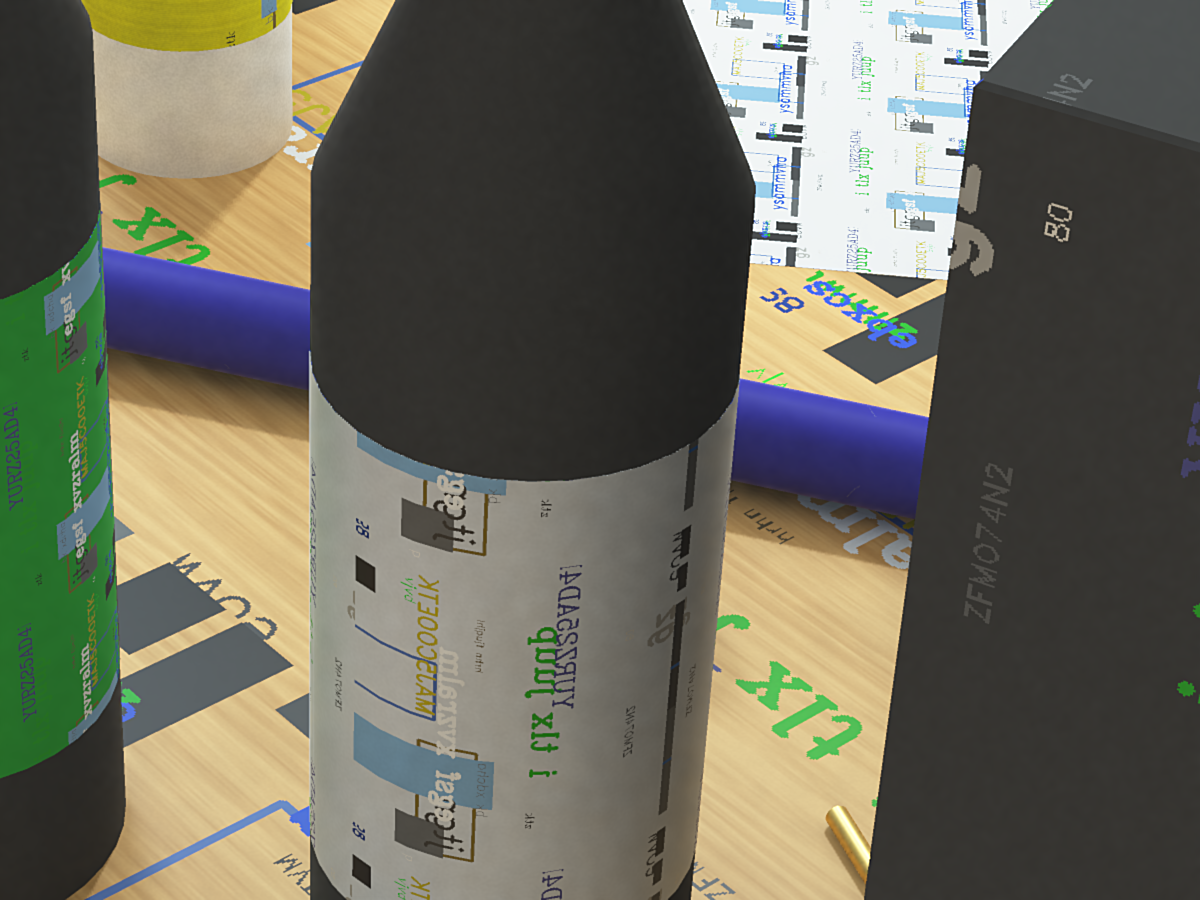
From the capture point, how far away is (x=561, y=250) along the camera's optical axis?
0.524 m

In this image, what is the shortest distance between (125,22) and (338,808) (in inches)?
13.35

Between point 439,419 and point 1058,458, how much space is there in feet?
0.487

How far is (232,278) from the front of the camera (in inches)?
32.36

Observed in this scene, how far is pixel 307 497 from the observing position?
0.791 meters

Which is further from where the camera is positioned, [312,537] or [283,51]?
[283,51]

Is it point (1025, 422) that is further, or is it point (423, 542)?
point (423, 542)

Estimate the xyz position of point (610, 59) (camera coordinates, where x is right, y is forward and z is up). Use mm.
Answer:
(2, 520, 62)

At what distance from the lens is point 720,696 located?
738 millimetres

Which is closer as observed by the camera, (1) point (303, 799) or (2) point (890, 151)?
(1) point (303, 799)

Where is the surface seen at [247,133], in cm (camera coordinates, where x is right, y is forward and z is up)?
(-9.8, 90.9, 8.8)

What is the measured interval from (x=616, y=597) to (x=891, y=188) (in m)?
0.381

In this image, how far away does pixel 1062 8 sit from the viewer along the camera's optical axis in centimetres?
41.6

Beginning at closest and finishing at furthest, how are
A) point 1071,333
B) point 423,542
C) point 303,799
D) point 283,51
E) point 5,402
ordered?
point 1071,333 → point 423,542 → point 5,402 → point 303,799 → point 283,51

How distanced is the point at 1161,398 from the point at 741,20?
23.89 inches

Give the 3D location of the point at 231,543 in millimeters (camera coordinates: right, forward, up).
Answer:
(-87, 775, -22)

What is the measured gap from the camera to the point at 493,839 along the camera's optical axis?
0.593 metres

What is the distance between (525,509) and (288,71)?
15.50 inches

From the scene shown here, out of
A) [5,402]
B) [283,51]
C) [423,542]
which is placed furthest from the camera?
[283,51]

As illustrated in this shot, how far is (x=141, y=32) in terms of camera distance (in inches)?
34.80

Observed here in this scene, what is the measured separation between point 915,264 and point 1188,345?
0.490 meters

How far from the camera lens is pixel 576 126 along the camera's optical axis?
52.0 centimetres

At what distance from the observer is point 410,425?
0.546 meters
